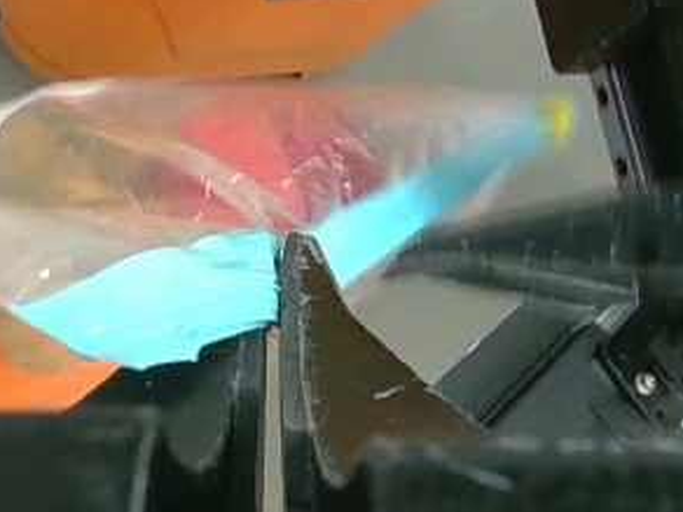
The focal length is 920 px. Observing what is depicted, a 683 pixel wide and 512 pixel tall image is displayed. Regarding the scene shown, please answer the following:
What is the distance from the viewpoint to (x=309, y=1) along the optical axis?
415 millimetres

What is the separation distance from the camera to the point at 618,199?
7.54 inches

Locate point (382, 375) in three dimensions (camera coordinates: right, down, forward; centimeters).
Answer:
(0.4, 1.2, 9.5)

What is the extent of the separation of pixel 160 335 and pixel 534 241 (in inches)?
4.62

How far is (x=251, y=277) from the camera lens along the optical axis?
4.96 inches

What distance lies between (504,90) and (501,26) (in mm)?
58

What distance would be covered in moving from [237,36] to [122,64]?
0.191 ft

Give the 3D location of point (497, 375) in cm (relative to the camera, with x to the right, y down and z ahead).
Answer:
(9.2, 7.0, 56.9)

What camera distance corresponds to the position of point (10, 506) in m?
0.033

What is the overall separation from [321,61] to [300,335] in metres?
0.427

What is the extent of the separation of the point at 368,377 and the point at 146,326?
0.090ft

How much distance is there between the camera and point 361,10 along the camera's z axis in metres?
0.454

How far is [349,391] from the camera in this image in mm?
90

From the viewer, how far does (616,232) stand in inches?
7.54

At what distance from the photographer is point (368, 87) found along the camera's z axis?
1.917 ft

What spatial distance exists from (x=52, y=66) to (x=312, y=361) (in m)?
0.391

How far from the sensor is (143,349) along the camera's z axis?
0.323 feet

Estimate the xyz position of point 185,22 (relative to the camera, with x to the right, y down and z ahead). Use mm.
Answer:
(-70, -105, 399)
